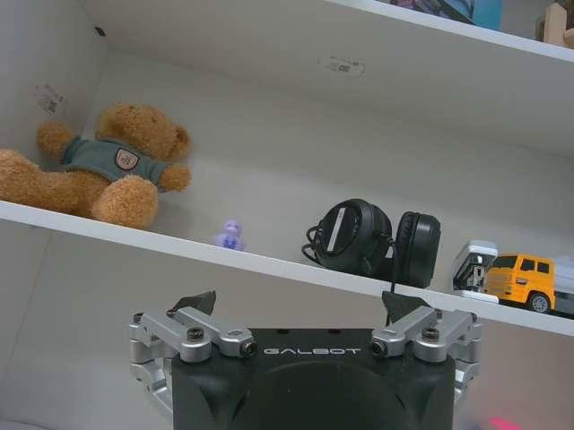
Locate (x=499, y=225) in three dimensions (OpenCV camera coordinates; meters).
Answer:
(0.408, 0.016, 0.656)

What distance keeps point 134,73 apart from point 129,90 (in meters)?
0.035

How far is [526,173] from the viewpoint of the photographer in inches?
26.66

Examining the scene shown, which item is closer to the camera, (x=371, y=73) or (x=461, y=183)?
(x=371, y=73)

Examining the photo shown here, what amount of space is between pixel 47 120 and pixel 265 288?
16.78 inches

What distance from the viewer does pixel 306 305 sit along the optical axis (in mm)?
602

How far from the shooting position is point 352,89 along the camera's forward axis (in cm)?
60.9

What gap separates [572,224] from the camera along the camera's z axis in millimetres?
667

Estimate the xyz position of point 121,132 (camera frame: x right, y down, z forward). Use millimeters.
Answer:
(-239, -126, 519)

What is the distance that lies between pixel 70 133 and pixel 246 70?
0.303 meters

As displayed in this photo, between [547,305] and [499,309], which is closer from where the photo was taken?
[499,309]

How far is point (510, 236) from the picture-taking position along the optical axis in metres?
0.654

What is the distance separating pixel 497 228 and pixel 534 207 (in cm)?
9.2

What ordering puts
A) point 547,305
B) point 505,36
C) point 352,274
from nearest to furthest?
point 352,274 < point 505,36 < point 547,305

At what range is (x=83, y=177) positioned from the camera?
1.554 ft

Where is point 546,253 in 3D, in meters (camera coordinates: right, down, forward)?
(0.497, 0.068, 0.654)

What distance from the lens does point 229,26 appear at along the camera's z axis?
0.514 m

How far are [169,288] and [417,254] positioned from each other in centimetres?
39.9

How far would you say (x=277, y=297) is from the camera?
60.0cm

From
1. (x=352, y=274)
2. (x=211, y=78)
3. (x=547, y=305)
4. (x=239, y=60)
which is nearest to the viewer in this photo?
(x=352, y=274)

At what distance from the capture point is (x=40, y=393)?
553 mm

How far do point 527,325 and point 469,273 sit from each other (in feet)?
0.334

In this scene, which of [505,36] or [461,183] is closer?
[505,36]
